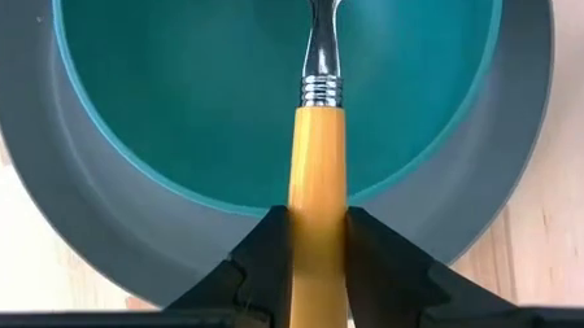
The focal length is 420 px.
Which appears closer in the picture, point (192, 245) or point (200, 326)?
point (200, 326)

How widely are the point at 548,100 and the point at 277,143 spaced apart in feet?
0.459

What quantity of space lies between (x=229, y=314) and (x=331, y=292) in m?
0.070

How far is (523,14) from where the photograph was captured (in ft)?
0.695

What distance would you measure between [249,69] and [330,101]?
10.6 cm

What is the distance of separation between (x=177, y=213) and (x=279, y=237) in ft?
0.495

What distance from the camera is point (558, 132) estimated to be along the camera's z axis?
0.237 meters

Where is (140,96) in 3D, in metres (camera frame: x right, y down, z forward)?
(-0.062, -0.028, 0.169)

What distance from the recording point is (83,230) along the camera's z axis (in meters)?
0.206

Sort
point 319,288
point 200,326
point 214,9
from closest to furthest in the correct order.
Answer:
1. point 200,326
2. point 319,288
3. point 214,9

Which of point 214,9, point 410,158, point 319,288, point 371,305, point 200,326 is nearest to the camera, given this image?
point 200,326

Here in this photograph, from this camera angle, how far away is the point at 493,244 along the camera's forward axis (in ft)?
0.787

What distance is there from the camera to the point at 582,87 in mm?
236

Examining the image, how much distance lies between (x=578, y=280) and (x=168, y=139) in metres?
0.239

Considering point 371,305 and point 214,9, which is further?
point 214,9

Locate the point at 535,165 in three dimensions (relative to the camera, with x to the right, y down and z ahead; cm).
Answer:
(13.5, 0.1, 23.8)

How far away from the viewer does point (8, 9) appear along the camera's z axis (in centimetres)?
19.5

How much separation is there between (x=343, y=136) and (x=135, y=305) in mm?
180

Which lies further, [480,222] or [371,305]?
[480,222]

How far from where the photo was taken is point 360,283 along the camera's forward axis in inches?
3.31

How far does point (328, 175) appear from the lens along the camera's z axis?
105 mm

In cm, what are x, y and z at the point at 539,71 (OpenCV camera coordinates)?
(12.5, -4.7, 21.5)

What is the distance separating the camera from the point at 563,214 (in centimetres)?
24.1
